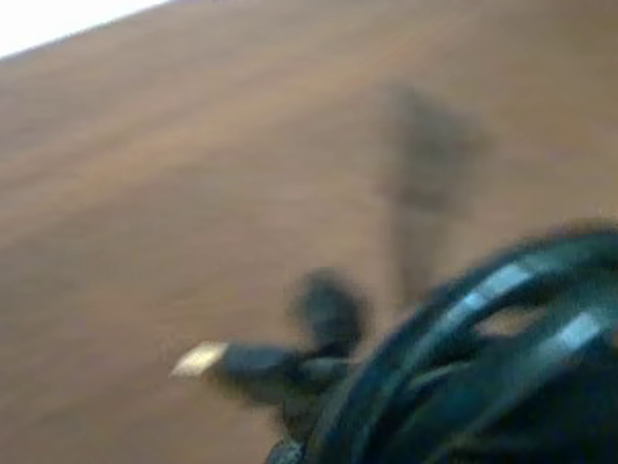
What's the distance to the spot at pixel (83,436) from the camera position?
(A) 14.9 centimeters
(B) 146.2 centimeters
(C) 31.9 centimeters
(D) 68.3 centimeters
C
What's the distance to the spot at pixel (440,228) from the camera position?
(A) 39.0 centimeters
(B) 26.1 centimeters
A
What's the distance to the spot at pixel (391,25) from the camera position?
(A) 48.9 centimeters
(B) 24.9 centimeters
A
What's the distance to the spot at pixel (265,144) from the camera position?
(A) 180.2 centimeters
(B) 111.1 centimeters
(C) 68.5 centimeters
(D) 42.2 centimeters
D
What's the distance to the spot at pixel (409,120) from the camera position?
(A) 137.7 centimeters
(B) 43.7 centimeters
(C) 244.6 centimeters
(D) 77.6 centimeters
B
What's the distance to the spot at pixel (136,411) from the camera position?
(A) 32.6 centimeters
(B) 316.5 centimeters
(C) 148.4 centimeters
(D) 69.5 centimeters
A
